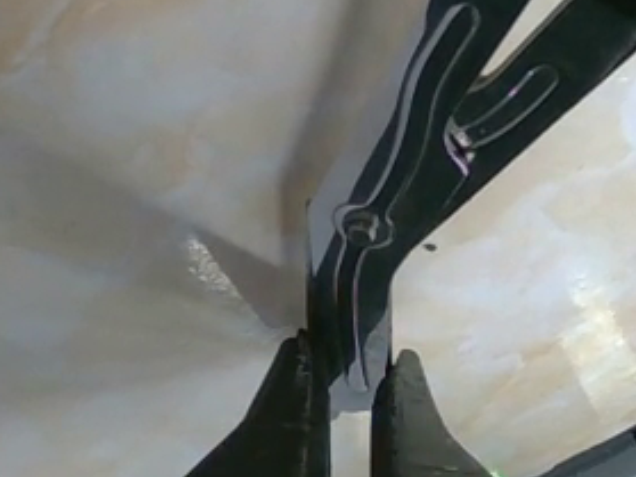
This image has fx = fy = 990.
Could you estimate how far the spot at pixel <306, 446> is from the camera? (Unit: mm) 102 mm
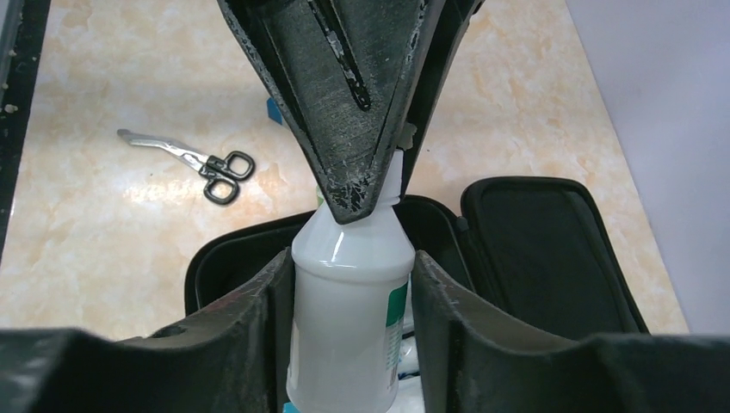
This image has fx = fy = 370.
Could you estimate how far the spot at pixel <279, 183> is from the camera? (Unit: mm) 403 mm
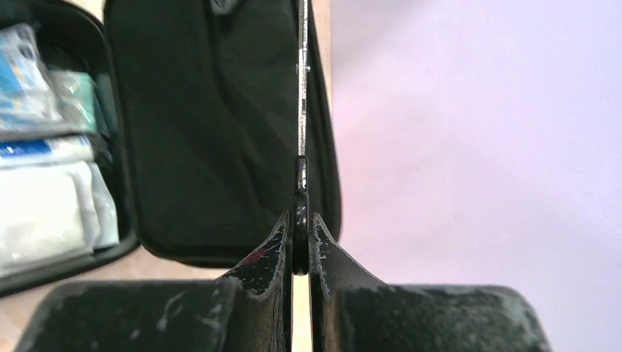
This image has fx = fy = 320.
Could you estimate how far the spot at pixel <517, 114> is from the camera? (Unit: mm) 435 mm
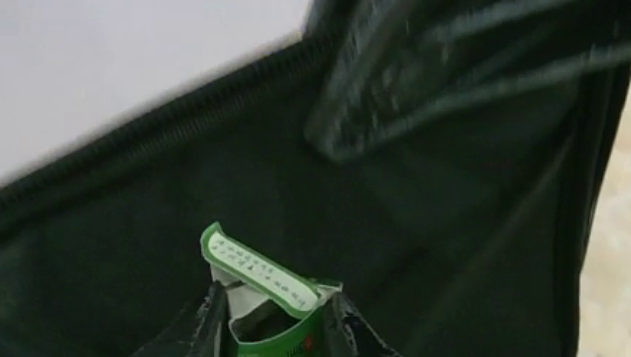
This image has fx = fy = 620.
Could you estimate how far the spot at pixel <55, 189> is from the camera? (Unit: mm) 117 mm
